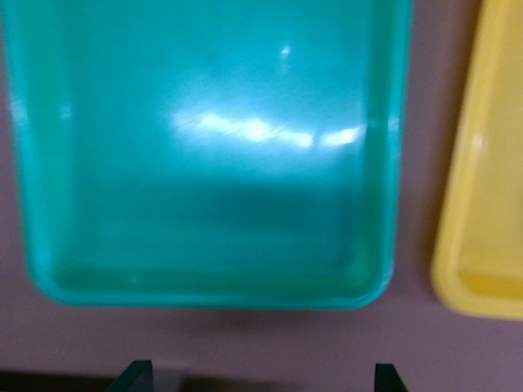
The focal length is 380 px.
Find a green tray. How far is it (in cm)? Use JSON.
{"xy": [208, 143], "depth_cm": 27.0}
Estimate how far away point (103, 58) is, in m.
0.26
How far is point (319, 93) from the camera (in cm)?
26.7
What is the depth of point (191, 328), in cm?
29.7
